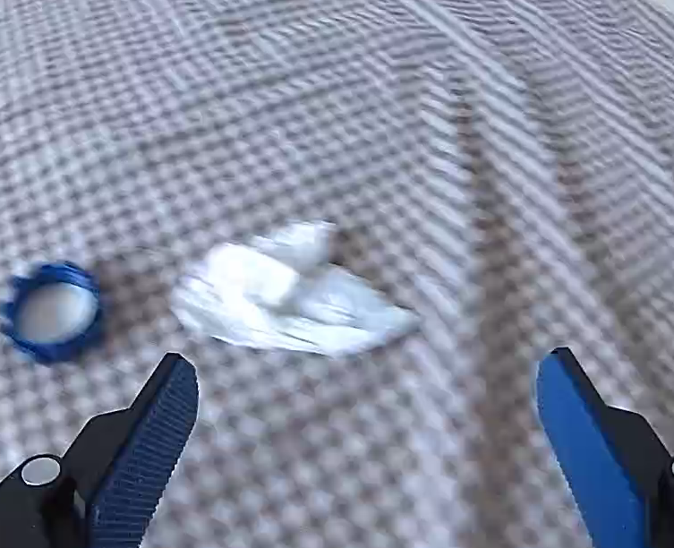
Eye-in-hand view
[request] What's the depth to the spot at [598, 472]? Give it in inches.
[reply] 3.2 inches
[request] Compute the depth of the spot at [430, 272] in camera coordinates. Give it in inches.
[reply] 11.1 inches
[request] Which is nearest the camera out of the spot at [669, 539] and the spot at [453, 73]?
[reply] the spot at [669, 539]
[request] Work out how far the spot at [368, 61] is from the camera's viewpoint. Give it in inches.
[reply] 15.5 inches
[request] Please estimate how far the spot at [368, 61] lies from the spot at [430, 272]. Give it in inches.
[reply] 7.7 inches
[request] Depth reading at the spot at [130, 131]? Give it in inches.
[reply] 12.7 inches
